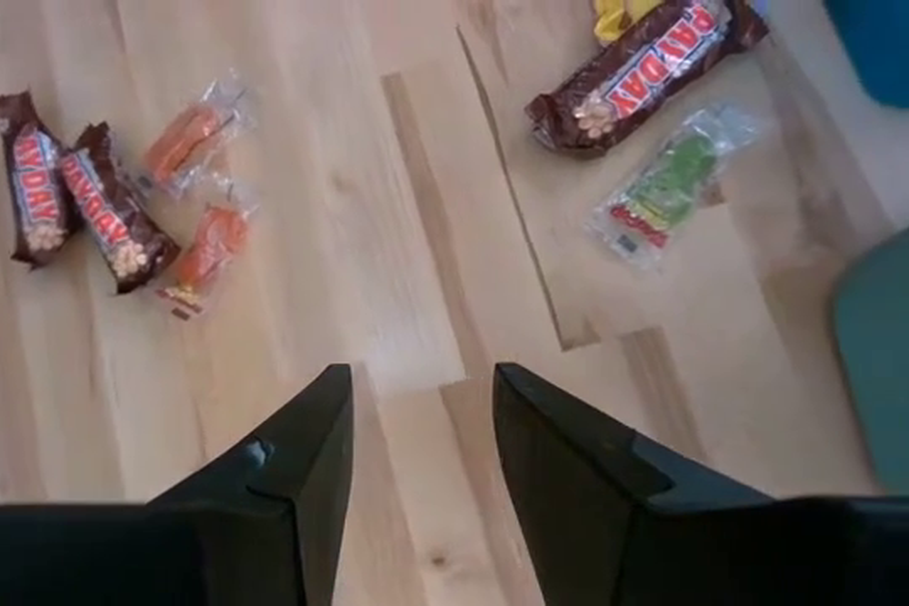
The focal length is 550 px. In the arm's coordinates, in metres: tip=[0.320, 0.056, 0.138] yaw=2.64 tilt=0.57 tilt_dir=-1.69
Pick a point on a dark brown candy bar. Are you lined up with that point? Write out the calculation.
Dark brown candy bar: pixel (692, 32)
Where the gripper would land: (482, 394)
Error right in the image ≈ 0.092 m
Error up in the image ≈ 0.150 m
Image right, in the arm's axes = (cos(yaw), sin(yaw)) = (cos(2.64), sin(2.64)) = (-0.877, 0.481)
Image up, in the arm's axes = (-sin(yaw), cos(yaw)) = (-0.481, -0.877)
Move = error right · image right + error up · image up = 0.092 · (-0.877, 0.481) + 0.150 · (-0.481, -0.877) = (-0.153, -0.087) m
New position = tip + move = (0.320, 0.056) + (-0.153, -0.087) = (0.167, -0.031) m
Distance to move = √((-0.153)² + (-0.087)²) = 0.176 m
Lined up (within 0.02 m)? 0.176 ≥ 0.02, so no
